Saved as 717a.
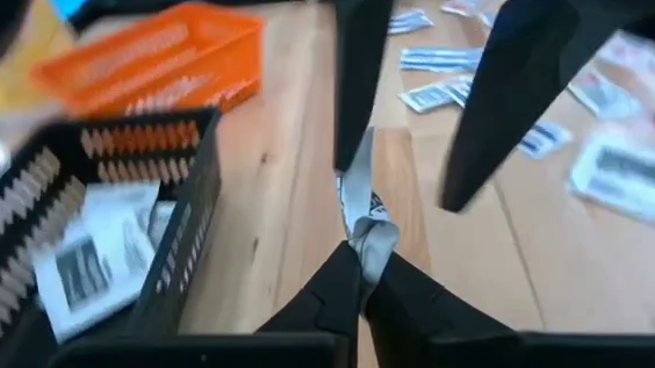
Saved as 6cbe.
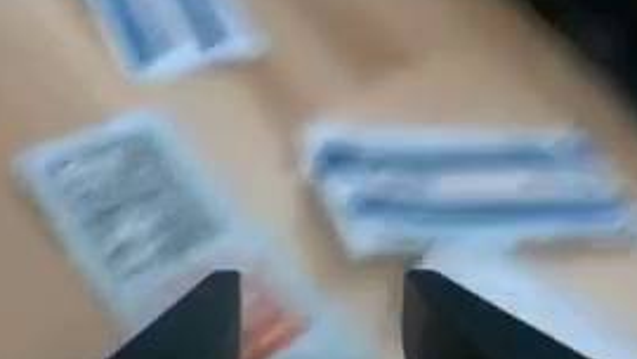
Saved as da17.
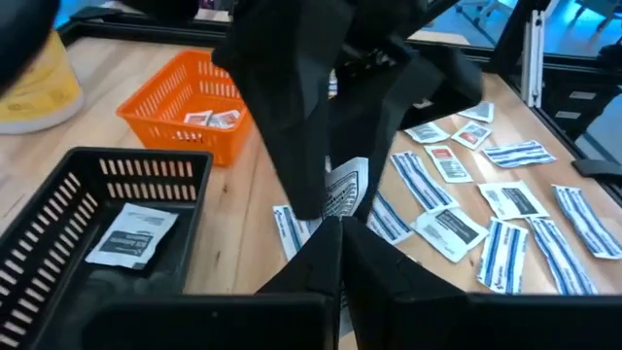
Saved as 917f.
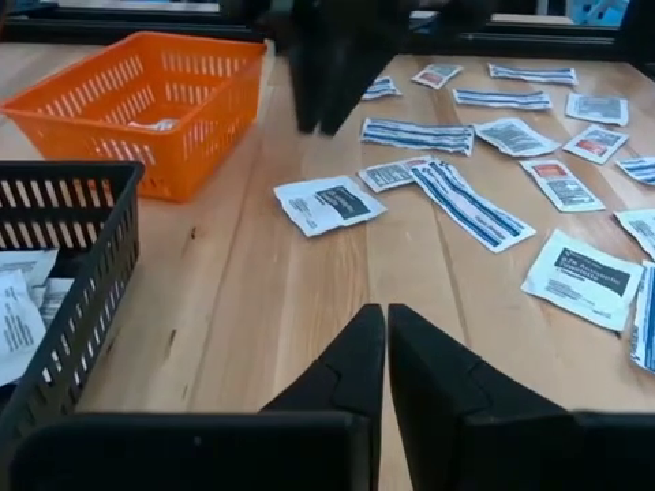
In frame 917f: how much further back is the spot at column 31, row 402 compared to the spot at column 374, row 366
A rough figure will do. It's 7 centimeters farther away.
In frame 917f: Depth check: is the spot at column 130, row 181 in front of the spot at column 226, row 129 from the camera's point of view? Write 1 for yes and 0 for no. 1
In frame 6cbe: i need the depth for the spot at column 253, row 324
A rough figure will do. 13 centimeters from the camera.
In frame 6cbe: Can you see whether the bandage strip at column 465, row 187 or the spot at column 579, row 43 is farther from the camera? The spot at column 579, row 43 is farther.
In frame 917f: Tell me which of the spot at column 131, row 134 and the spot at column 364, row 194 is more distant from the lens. I think the spot at column 364, row 194.
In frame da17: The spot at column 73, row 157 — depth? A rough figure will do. It's about 24 centimeters away.
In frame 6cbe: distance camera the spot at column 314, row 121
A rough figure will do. Around 16 centimeters.
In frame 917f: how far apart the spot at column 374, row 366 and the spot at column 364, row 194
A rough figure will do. approx 23 centimeters
